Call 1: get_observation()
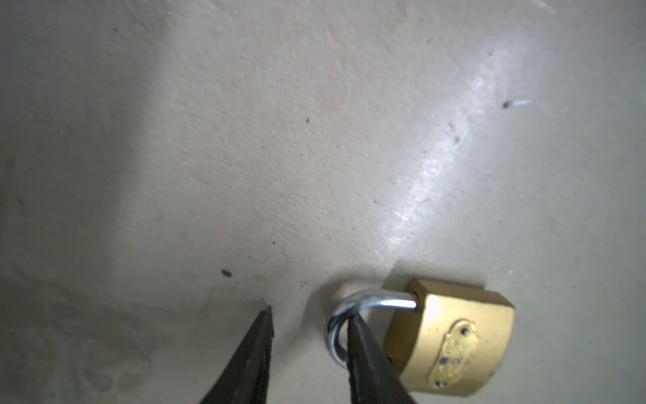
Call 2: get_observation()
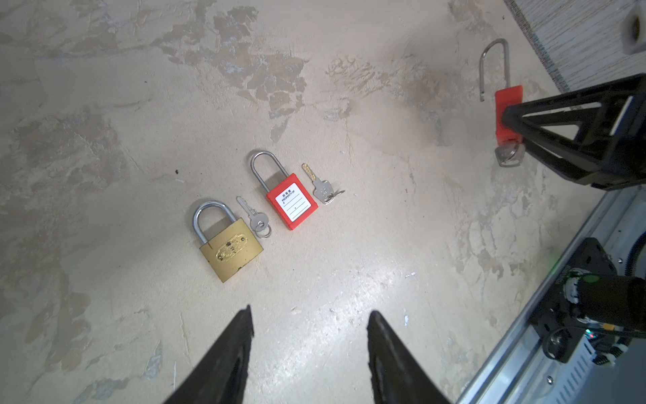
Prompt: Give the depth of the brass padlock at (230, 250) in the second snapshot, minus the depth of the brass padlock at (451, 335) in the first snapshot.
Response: 13.4 centimetres.

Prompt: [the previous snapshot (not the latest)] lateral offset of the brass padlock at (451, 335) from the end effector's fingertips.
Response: Right: 5.5 centimetres.

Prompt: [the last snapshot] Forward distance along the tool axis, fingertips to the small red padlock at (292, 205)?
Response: 14.9 centimetres.

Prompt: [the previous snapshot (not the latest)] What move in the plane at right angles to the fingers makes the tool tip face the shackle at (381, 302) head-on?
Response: Right: 2.8 centimetres, up: 1.5 centimetres.

